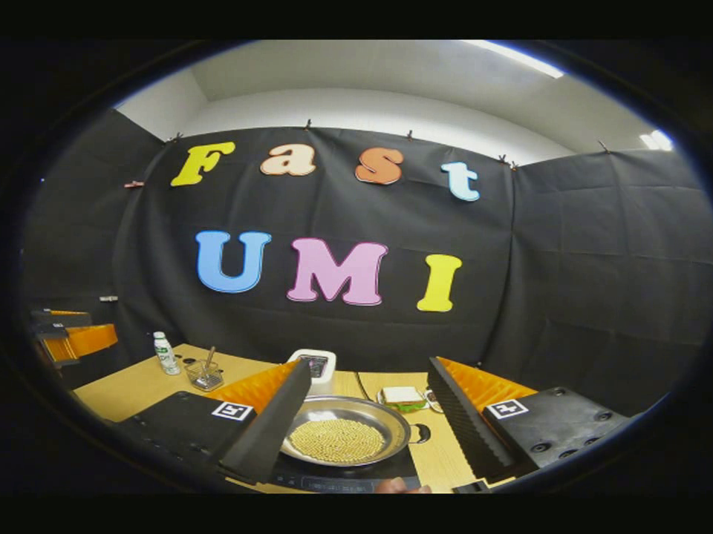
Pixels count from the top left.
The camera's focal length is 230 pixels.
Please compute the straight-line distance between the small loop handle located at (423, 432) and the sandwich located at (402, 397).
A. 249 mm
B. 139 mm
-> B
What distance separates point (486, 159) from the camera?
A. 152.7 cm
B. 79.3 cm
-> B
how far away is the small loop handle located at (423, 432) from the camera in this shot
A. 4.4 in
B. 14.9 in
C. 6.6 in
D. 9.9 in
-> B
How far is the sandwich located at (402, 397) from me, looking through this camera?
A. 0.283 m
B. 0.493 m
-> B
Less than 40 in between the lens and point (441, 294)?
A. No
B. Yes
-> B
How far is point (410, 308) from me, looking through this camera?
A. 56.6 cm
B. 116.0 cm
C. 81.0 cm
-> C
